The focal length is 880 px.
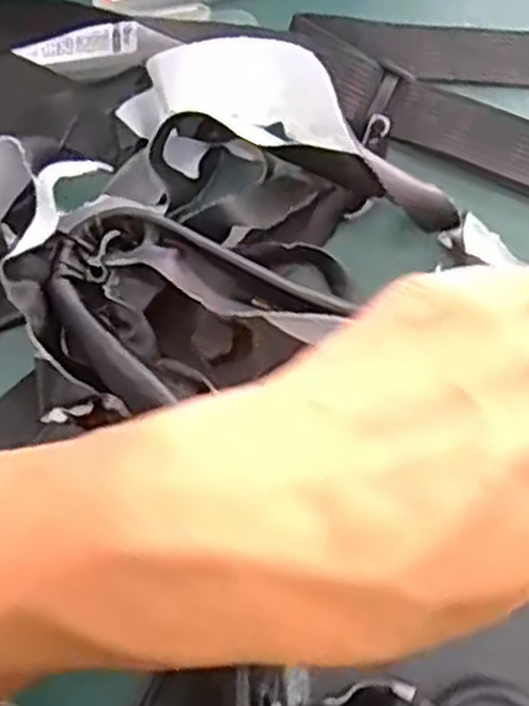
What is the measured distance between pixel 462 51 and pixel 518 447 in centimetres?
22.3

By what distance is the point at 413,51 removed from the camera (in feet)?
1.117

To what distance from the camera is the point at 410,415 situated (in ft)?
0.569

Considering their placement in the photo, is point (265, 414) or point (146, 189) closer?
point (265, 414)

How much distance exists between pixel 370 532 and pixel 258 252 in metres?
0.173

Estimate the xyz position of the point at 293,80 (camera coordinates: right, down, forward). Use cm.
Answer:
(1.1, -10.2, 31.8)

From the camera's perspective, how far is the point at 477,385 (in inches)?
6.94

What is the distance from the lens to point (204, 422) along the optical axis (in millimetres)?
186

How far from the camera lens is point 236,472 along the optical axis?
0.572 feet

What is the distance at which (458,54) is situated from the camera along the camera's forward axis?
0.342 meters

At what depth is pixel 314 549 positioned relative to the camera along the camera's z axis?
0.164 metres

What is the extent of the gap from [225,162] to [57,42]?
8.5 centimetres

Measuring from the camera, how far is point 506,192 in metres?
0.327

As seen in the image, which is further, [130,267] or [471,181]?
[471,181]

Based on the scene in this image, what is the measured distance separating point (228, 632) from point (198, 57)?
22.1 cm

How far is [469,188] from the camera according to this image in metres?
0.329

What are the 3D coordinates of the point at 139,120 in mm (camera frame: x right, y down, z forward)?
(-50, -93, 348)

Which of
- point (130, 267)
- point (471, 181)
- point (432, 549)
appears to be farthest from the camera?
point (471, 181)

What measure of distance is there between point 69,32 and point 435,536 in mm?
269

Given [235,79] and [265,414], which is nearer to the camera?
[265,414]

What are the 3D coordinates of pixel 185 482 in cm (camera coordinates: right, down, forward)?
(-1.5, 2.5, 17.6)

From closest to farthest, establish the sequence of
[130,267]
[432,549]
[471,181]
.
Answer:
[432,549]
[130,267]
[471,181]

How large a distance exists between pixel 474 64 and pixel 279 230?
10.8 cm
